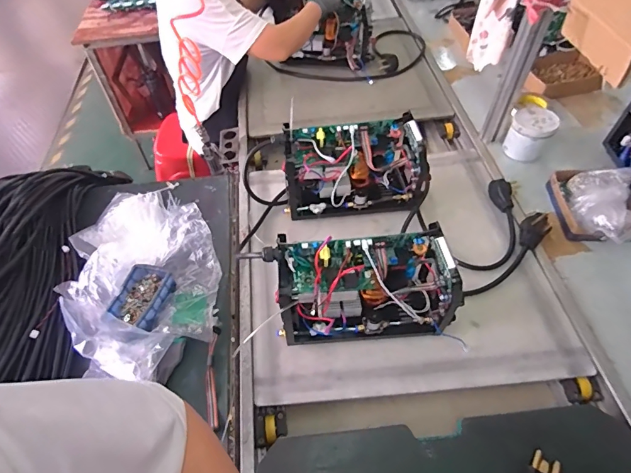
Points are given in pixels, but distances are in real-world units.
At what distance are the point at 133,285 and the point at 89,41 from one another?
1.341 meters

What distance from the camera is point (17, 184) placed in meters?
0.970

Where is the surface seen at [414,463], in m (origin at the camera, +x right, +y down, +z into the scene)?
(0.147, 0.342, 0.624)

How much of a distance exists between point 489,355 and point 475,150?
0.568 m

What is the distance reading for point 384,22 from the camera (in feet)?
4.962

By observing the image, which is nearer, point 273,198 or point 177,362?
point 177,362

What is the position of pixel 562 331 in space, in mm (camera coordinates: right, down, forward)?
(447, 174, 781)

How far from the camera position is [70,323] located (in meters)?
0.689

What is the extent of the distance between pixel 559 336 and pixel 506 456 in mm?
260

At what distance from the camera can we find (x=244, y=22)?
1038 millimetres

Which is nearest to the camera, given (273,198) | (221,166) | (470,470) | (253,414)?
(470,470)

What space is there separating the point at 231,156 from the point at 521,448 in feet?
2.979

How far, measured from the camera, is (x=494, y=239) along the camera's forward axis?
0.912 metres

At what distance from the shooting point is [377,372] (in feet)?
2.422

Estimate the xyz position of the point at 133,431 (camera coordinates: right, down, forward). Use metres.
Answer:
(-0.138, 0.148, 0.297)

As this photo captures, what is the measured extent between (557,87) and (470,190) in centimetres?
47.1

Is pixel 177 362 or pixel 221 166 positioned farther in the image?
pixel 221 166

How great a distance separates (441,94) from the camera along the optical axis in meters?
1.260

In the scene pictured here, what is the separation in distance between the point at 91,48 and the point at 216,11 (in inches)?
38.10

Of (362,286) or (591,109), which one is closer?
(362,286)

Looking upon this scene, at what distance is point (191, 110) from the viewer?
99.6 centimetres

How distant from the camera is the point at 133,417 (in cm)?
30.7

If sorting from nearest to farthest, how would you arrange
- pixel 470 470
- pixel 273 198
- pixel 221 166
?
pixel 470 470, pixel 273 198, pixel 221 166
